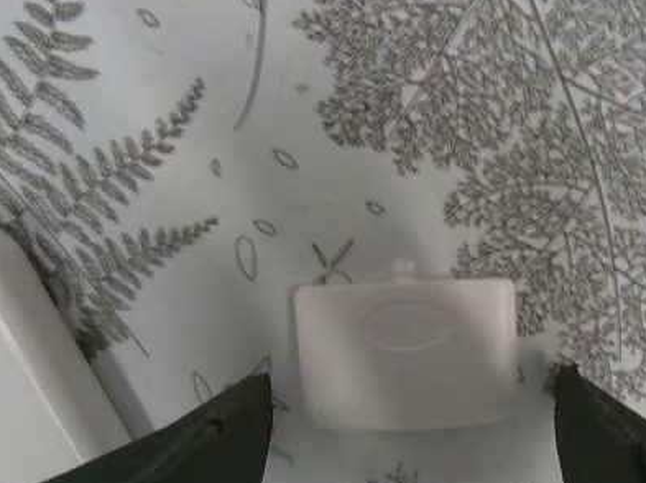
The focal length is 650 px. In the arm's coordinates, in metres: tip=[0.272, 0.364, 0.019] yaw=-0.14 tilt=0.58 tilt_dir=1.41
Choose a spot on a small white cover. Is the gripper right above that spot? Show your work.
Small white cover: at (419, 354)
Where the gripper would land: (412, 381)
Gap right in the picture ≈ 0.001 m
Gap up in the picture ≈ 0.007 m
Picture right, in the arm's axes = (cos(yaw), sin(yaw)) = (cos(-0.14), sin(-0.14)) = (0.990, -0.140)
Picture up, in the arm's axes = (-sin(yaw), cos(yaw)) = (0.140, 0.990)
Move = gap right · picture right + gap up · picture up = 0.001 · (0.990, -0.140) + 0.007 · (0.140, 0.990) = (0.002, 0.007) m
Goal = tip + move = (0.272, 0.364) + (0.002, 0.007) = (0.274, 0.371) m
Distance to move = √(0.002² + 0.007²) = 0.007 m
Lined up (within 0.02 m)? 0.007 < 0.02, so yes
